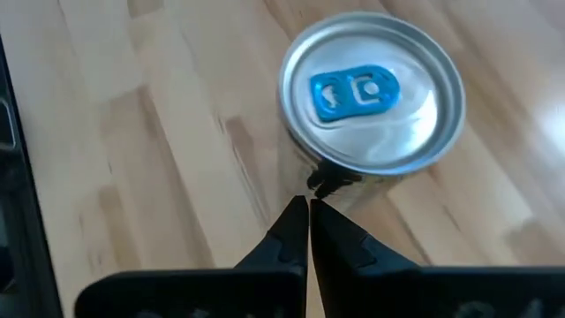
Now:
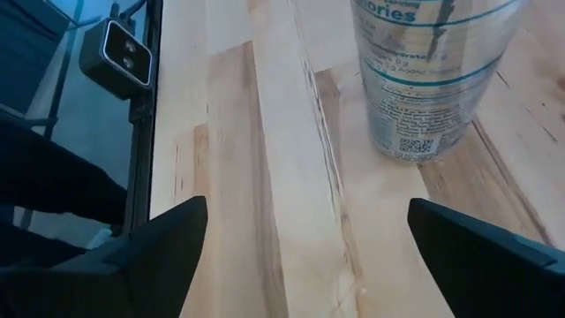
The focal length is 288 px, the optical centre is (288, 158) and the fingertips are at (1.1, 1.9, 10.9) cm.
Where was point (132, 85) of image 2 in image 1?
out of view
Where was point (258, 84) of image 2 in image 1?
[167, 138]
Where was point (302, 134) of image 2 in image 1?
[226, 185]
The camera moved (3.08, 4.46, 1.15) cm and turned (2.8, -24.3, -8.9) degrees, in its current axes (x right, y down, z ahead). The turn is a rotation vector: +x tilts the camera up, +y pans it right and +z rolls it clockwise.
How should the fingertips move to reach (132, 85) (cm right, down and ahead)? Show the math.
Match in image 1: out of view, so can't triangulate
Estimated depth ≈ 23.3 cm
Right of the camera = (x − centre x) × depth / focal length = (132 − 288) × 23.3 / 288 = -12.6 cm
Down from the camera = (y − centre y) × depth / focal length = (85 − 158) × 23.3 / 288 = -5.9 cm
Offset = (right, down, depth) − fingertips = (-12.6, -5.9, 23.3) − (1.1, 1.9, 10.9) = (-13.7, -7.8, 12.4) cm
Would the fingertips close on that exact spot? no
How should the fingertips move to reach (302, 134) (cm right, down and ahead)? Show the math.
Match in image 1: (226, 185)
Lens distortion: small
Corrected for the turn = (226, 185) rotated by (-2.8, 24.3, 8.9) degrees = (345, 199)
Shift in y = 199 − 134 = 65 px
Pixels from centre = 199 − 158 = 41 px
Depth = (focal length × move down − pixels from centre × move ahead) / shift = (288 × 4.46 − 41 × 1.15) / 65 = (1284.48 − 47.15) / 65 = 1237.33 / 65 = 19.0 cm
Right of the camera = (x − centre x) × depth / focal length = (302 − 288) × 19.0 / 288 = 0.9 cm
Down from the camera = (y − centre y) × depth / focal length = (134 − 158) × 19.0 / 288 = -1.6 cm
Offset = (right, down, depth) − fingertips = (0.9, -1.6, 19.0) − (1.1, 1.9, 10.9) = (-0.2, -3.5, 8.1) cm
Would the fingertips close on that exact spot? no
